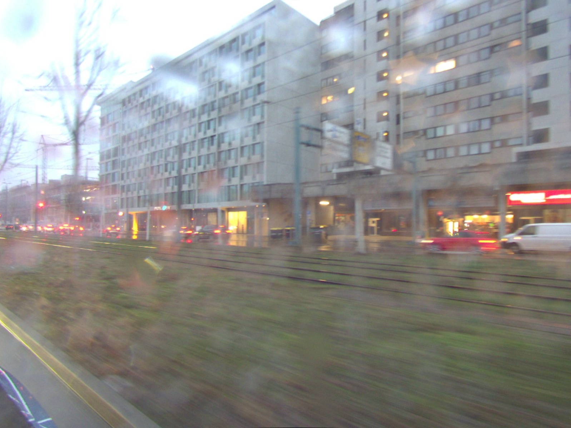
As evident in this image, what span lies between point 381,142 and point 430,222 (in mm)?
18990

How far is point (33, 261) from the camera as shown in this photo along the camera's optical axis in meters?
13.8

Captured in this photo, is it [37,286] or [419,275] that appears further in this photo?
[419,275]

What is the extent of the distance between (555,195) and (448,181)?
804 centimetres

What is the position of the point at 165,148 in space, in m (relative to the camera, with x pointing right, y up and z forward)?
(-23.38, 12.45, 70.30)

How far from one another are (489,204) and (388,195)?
13.6 metres

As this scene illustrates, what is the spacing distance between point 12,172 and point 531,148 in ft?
127

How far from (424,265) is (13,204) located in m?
74.4

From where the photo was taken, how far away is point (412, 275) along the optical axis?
9442 mm

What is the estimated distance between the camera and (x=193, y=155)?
6316 cm

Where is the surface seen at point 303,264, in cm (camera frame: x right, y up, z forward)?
(64, -171, 1234)

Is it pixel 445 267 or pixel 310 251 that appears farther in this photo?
pixel 310 251

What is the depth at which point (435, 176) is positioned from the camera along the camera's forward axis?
32510 mm

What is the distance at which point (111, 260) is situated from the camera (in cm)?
1346

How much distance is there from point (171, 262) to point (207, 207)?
47772 millimetres

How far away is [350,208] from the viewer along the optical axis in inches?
1862

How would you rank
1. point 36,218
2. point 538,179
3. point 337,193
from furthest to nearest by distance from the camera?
point 36,218 > point 337,193 > point 538,179

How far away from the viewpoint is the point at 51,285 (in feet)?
25.6

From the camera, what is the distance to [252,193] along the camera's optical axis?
156ft

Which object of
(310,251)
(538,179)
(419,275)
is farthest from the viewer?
(538,179)

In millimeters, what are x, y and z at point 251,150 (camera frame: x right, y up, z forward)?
(-5016, 9131, 52560)

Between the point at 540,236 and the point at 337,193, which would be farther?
the point at 337,193

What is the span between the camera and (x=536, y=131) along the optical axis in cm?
3588
